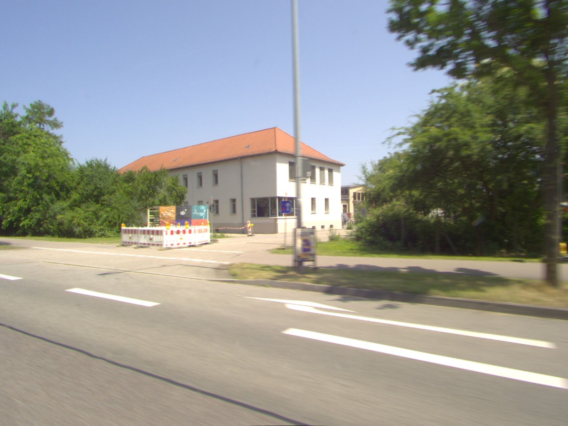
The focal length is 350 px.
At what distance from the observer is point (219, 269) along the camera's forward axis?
1134cm

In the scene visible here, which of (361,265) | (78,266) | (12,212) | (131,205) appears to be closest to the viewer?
(361,265)

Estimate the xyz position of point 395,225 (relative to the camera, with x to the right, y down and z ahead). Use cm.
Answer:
(638, 69, 1986)

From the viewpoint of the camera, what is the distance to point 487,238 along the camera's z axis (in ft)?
48.9

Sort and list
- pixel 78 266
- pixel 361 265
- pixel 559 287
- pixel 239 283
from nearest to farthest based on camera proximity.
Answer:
pixel 559 287 < pixel 239 283 < pixel 361 265 < pixel 78 266

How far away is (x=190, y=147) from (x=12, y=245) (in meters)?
36.5

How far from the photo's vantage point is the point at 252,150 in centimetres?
4106

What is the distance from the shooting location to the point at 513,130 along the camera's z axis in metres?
12.9

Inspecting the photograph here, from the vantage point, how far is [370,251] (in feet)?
52.3

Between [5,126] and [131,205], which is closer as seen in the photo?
[5,126]

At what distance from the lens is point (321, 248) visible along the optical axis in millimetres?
17145

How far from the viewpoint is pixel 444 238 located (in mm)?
16548

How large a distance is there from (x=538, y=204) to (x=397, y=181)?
5.38m

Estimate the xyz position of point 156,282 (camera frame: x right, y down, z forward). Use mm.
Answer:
(-3264, 1710, 8908)

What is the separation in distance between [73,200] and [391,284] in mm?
33861

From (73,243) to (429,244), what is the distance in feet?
70.7

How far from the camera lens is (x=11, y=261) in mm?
13583

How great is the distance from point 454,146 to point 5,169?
24.4 m

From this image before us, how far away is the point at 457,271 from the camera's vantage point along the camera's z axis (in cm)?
949

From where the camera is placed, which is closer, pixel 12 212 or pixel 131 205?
pixel 131 205

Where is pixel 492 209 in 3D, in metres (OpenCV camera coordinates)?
(9.07, -0.13, 15.01)

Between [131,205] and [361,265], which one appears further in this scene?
[131,205]

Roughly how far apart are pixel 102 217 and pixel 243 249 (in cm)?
1807
